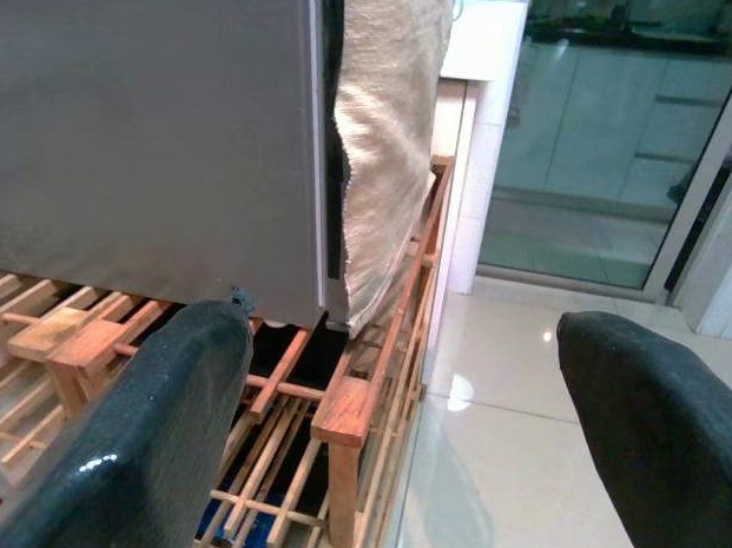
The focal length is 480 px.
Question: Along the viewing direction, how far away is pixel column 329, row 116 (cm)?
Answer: About 29.6 cm from the camera.

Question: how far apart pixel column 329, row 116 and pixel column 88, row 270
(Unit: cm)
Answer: I get 27.3 cm.

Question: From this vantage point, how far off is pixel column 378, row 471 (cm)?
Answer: Somewhere near 50.8 cm.

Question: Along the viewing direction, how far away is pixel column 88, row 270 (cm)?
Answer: Depth: 42.4 cm.

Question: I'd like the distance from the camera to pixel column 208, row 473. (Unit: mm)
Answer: Depth: 76 mm.

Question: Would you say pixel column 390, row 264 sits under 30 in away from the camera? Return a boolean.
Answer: True

